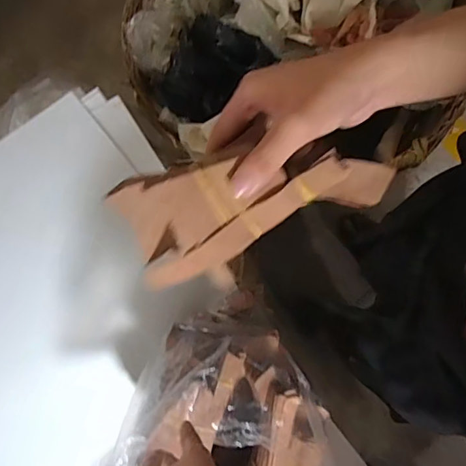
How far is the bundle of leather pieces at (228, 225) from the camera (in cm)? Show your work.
Endpoints: (143, 258), (394, 169)
Physical size ≈ 19.5 cm
Apparent size = sqrt((394 - 143)^2 + (258 - 169)^2) = 266 px
Focal length ≈ 480 px
Depth = focal length * physical size / apparent size = 480 * 19.5 / 266 = 35.2 cm
